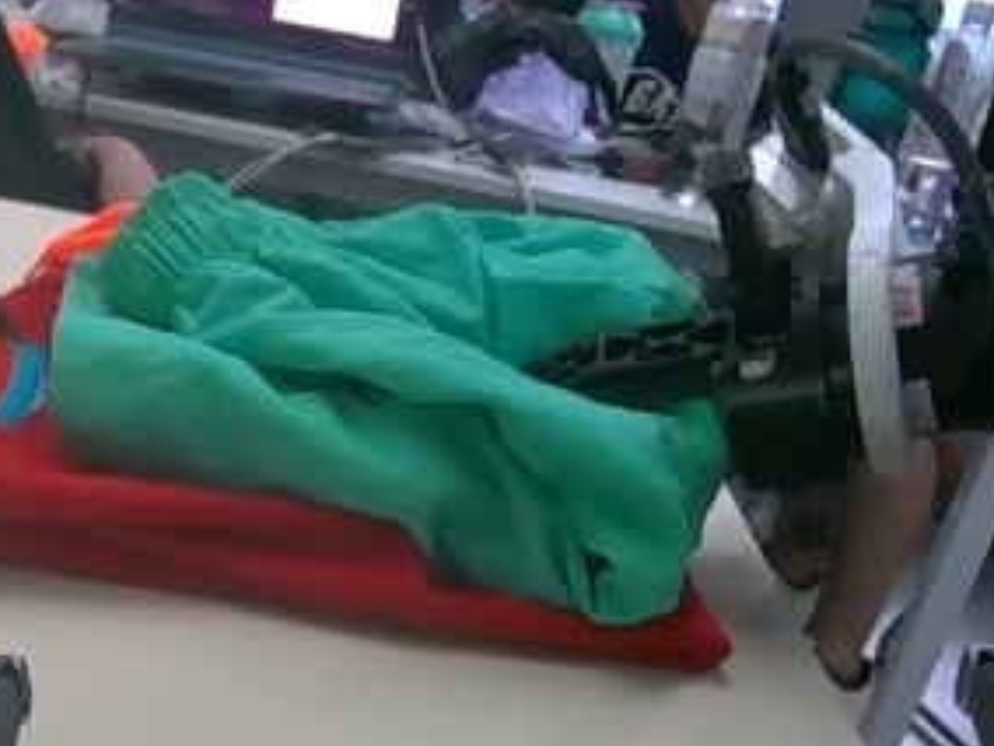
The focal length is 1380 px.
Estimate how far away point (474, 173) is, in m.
1.372
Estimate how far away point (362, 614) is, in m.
0.345
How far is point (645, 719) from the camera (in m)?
0.327
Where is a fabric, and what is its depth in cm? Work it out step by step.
Pixel: (253, 348)
Edge pixels: (83, 269), (724, 459)
Apparent size = sqrt((724 - 83)^2 + (459 - 269)^2) = 669 px
Physical size ≈ 18.9 cm
Distance from the camera = focal length * physical size / apparent size = 1380 * 18.9 / 669 = 39.0 cm
